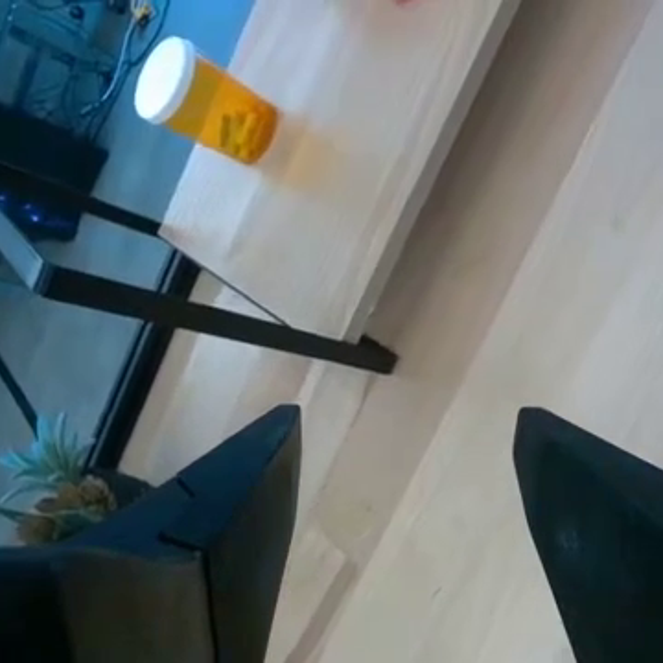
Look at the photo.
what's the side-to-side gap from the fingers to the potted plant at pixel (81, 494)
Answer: left by 17.5 cm
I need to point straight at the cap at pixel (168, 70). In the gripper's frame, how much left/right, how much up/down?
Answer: left by 11.0 cm, up by 8.1 cm
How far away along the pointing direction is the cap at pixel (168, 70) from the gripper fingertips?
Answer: 24.5 cm
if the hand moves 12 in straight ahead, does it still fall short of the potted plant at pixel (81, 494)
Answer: nope
